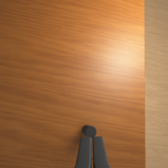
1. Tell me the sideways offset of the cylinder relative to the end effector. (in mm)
4 millimetres left
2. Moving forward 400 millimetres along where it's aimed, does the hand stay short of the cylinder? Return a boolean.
false
